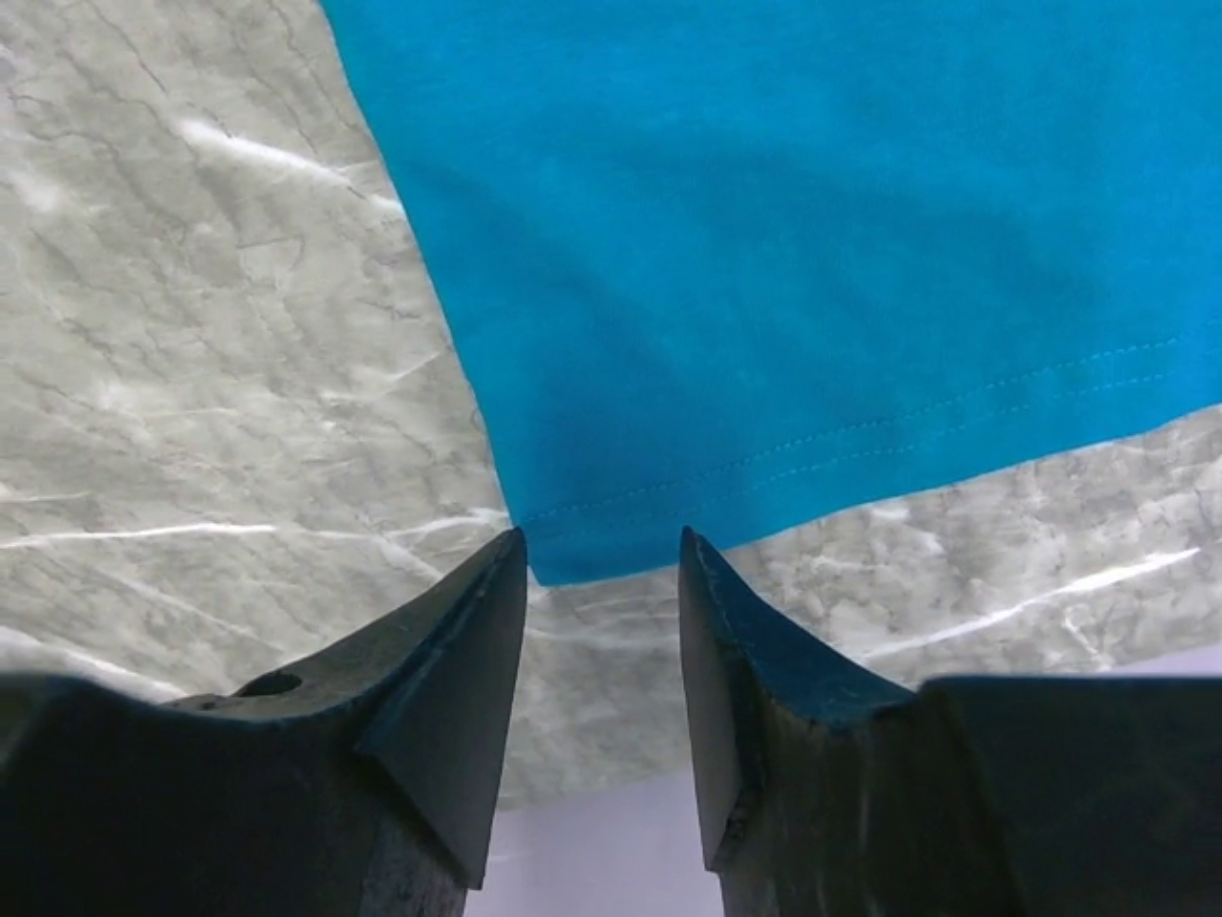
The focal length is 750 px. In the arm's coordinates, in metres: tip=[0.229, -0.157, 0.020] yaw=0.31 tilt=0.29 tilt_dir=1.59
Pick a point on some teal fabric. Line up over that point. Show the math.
Teal fabric: pixel (778, 262)
Going straight down, the gripper lands at: (597, 512)
Error right in the image ≈ 0.033 m
Error up in the image ≈ 0.054 m
Image right, in the arm's axes = (cos(yaw), sin(yaw)) = (cos(0.31), sin(0.31)) = (0.952, 0.305)
Image up, in the arm's axes = (-sin(yaw), cos(yaw)) = (-0.305, 0.952)
Move = error right × image right + error up × image up = 0.033 × (0.952, 0.305) + 0.054 × (-0.305, 0.952) = (0.015, 0.061) m
Goal = tip + move = (0.229, -0.157) + (0.015, 0.061) = (0.244, -0.096) m
Length of the move = √(0.015² + 0.061²) = 0.063 m
Lined up already (within 0.02 m)? 0.063 ≥ 0.02, so no
